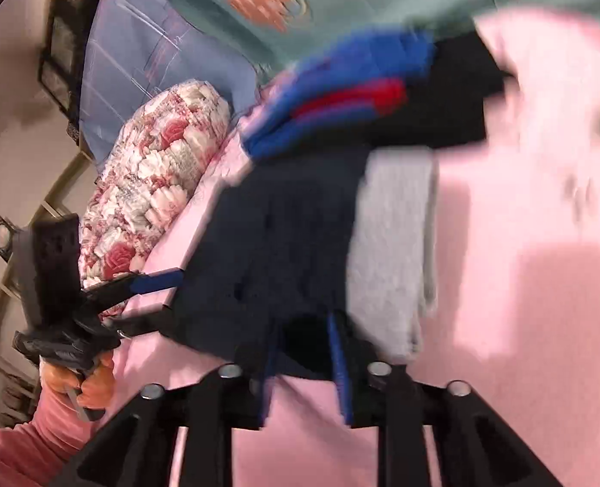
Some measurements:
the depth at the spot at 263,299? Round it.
17 centimetres.

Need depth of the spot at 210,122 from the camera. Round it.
51 centimetres.

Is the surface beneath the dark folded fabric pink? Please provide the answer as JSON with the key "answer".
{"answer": "yes"}

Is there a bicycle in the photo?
No, there is not.

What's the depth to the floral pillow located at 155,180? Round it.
46 centimetres.

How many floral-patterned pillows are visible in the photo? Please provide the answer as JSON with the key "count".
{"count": 1}

